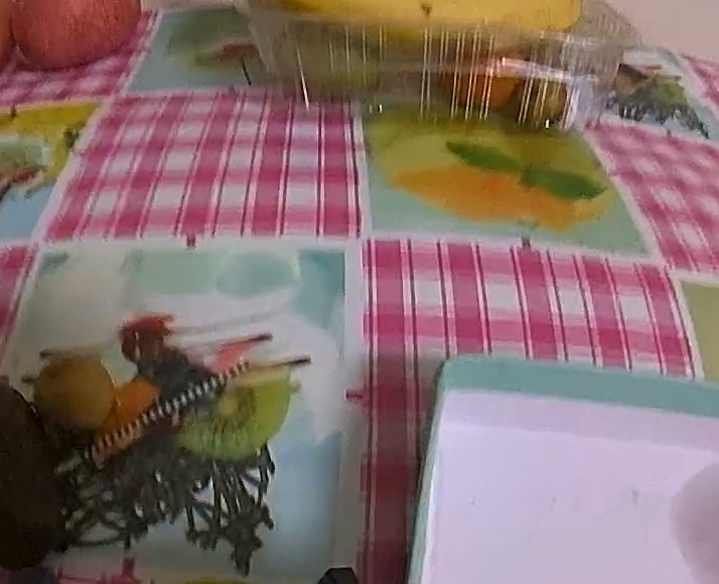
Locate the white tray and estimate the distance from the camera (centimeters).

x=638, y=498, 17.0cm

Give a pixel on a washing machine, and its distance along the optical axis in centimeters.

not found

